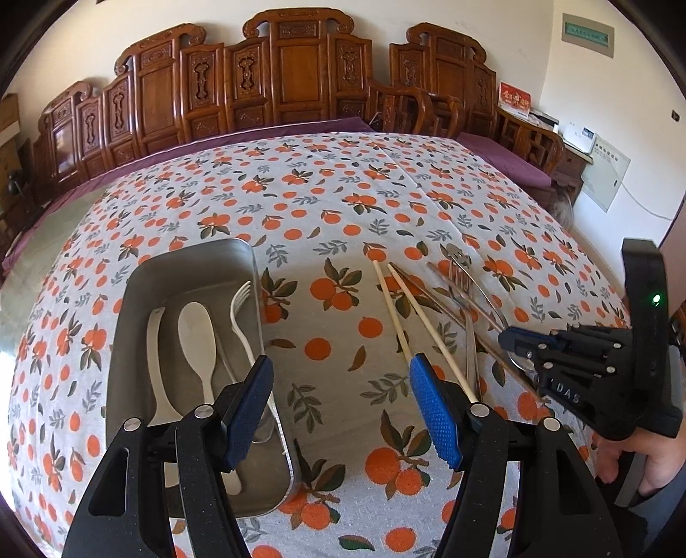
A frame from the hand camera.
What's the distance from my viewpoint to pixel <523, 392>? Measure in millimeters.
184mm
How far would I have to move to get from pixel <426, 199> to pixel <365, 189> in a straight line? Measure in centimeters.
9.5cm
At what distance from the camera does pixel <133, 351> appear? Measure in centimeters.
16.1cm
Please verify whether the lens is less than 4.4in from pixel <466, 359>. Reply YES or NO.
NO
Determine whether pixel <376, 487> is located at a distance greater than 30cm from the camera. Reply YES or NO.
NO
